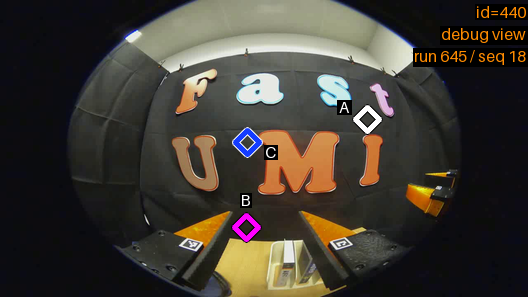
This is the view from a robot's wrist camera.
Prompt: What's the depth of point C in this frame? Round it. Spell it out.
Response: sixty centimetres

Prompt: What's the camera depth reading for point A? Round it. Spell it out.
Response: fifty centimetres

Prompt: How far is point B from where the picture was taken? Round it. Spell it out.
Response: sixty-four centimetres

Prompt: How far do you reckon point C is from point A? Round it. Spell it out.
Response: sixty-two centimetres

